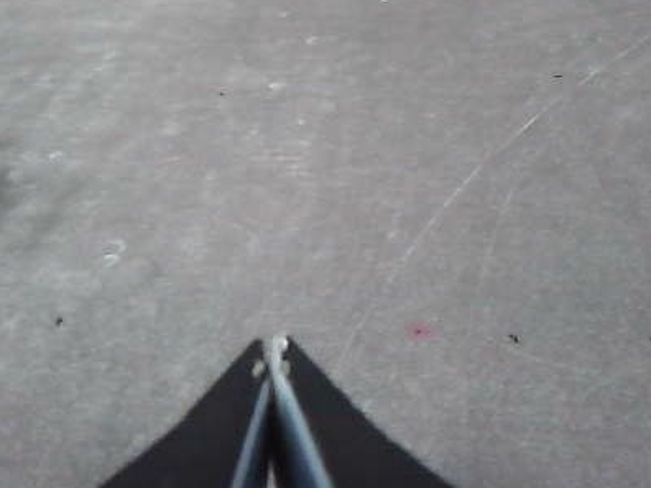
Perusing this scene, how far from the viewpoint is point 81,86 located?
546 millimetres

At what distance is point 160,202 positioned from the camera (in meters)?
0.404

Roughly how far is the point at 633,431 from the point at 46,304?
0.248 meters

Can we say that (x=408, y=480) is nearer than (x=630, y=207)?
Yes

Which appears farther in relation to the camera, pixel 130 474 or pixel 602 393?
pixel 602 393

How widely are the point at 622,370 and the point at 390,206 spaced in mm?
141

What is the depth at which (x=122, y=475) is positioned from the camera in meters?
0.082

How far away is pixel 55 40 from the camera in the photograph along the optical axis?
0.630 metres

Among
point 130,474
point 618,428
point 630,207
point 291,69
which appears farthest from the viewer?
point 291,69

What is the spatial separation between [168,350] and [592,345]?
0.553 feet

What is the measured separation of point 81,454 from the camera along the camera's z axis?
0.883 ft

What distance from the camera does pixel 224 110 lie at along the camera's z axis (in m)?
0.492

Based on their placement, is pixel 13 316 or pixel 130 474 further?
pixel 13 316

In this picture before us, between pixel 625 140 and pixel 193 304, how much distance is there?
0.829 feet

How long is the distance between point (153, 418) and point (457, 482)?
0.113 metres

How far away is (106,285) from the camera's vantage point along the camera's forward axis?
34.8 centimetres

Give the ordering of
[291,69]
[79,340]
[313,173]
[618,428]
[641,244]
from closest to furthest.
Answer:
1. [618,428]
2. [79,340]
3. [641,244]
4. [313,173]
5. [291,69]

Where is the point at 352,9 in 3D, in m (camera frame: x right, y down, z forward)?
(0.023, -0.202, 0.632)

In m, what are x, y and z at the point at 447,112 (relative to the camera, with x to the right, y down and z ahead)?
(0.076, -0.082, 0.462)

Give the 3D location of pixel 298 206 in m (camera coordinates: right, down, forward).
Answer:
(-0.014, -0.020, 0.391)

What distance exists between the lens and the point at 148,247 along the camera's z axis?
0.370m

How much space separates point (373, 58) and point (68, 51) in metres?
0.263

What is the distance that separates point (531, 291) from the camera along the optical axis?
1.059 ft
